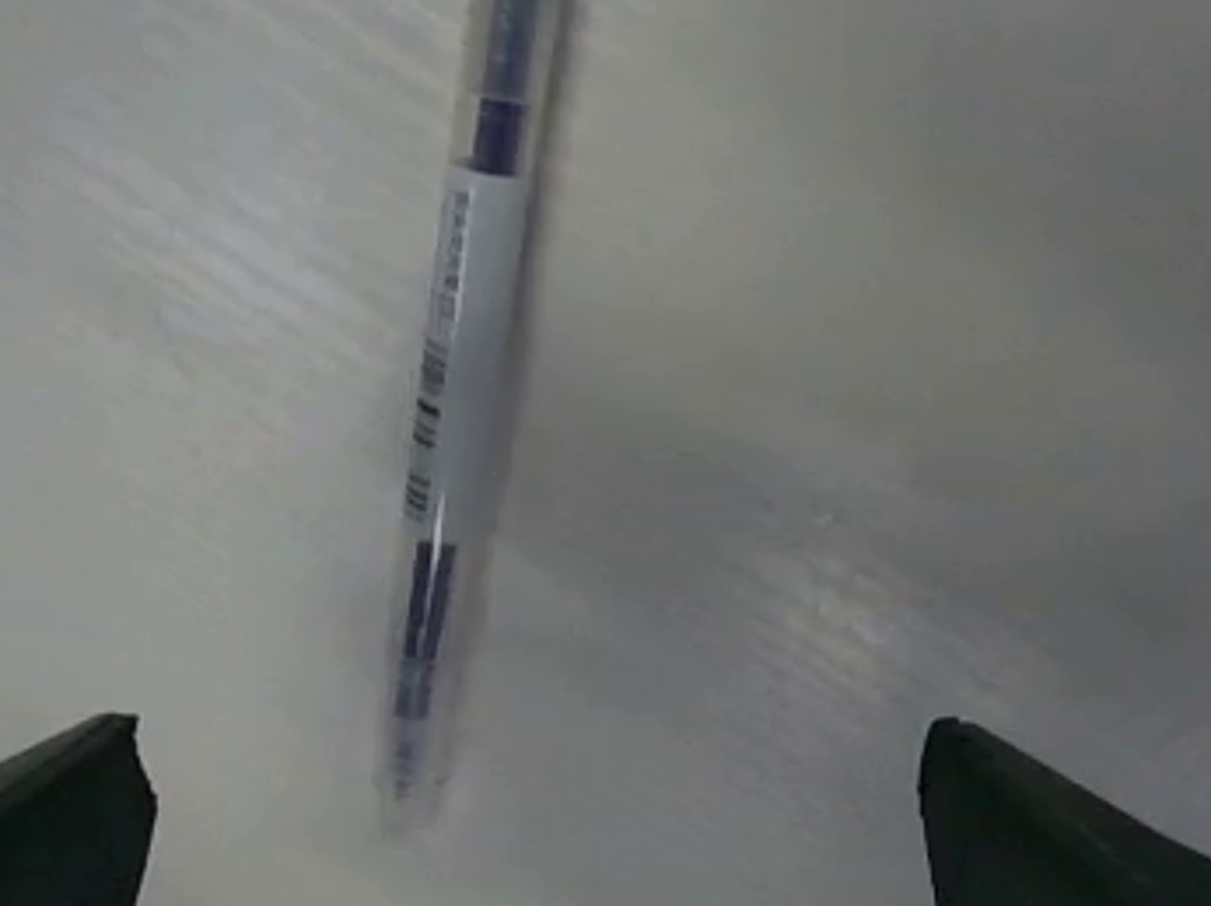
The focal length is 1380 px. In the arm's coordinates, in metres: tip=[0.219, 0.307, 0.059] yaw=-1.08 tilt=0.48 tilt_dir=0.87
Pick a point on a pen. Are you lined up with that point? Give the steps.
Pen: at (467, 309)
Going straight down, the gripper lands at: (603, 586)
Gap right in the picture ≈ -0.017 m
Gap up in the picture ≈ 0.038 m
Picture right, in the arm's axes = (cos(yaw), sin(yaw)) = (cos(-1.08), sin(-1.08)) = (0.471, -0.882)
Picture up, in the arm's axes = (-sin(yaw), cos(yaw)) = (0.882, 0.471)
Move = gap right · picture right + gap up · picture up = -0.017 · (0.471, -0.882) + 0.038 · (0.882, 0.471) = (0.026, 0.033) m
New position = tip + move = (0.219, 0.307) + (0.026, 0.033) = (0.245, 0.340) m
Distance to move = √(0.026² + 0.033²) = 0.042 m
Lined up (within 0.02 m)? 0.042 ≥ 0.02, so no
